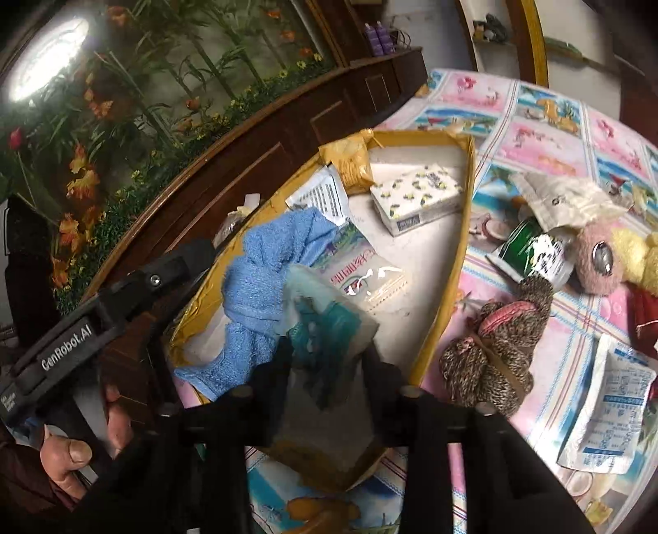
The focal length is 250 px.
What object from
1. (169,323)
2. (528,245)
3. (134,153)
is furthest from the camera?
(134,153)

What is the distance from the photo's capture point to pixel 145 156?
0.654 m

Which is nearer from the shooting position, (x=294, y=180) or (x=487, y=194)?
(x=487, y=194)

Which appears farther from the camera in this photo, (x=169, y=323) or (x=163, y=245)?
(x=163, y=245)

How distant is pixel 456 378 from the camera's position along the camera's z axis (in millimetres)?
107

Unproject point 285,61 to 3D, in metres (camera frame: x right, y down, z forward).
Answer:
(-0.182, -0.977, 0.820)

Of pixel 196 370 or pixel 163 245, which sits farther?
pixel 163 245

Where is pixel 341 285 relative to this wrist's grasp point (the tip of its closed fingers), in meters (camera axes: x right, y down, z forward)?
(0.010, -0.031, 0.053)

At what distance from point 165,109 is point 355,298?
96.7 cm

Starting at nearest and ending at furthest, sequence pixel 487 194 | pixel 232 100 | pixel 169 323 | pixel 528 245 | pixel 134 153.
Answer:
pixel 528 245 < pixel 487 194 < pixel 169 323 < pixel 134 153 < pixel 232 100

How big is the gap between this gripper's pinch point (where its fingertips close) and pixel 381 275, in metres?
0.075

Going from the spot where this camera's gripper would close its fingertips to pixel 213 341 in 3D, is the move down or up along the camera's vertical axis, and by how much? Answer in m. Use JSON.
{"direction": "down", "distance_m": 0.022}

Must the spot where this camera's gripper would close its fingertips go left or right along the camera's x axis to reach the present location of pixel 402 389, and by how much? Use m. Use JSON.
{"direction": "right", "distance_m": 0.026}

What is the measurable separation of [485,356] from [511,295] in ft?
0.237

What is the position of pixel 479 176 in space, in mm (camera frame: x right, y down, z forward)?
(159, -105, 212)

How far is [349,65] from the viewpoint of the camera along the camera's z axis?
3.111ft

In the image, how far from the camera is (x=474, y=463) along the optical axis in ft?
0.160

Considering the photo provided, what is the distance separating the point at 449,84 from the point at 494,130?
0.194 m

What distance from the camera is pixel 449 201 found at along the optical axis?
185mm

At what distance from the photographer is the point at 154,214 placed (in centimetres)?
69.9

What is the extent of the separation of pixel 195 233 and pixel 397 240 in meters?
0.844

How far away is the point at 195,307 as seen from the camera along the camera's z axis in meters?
0.205

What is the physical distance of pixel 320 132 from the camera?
1.038 meters

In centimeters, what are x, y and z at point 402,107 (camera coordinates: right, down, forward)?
(13.7, -30.6, 36.4)

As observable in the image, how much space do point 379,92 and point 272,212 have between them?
1275 millimetres

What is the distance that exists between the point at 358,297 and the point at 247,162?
89.1cm

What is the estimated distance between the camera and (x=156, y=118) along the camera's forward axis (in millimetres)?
614
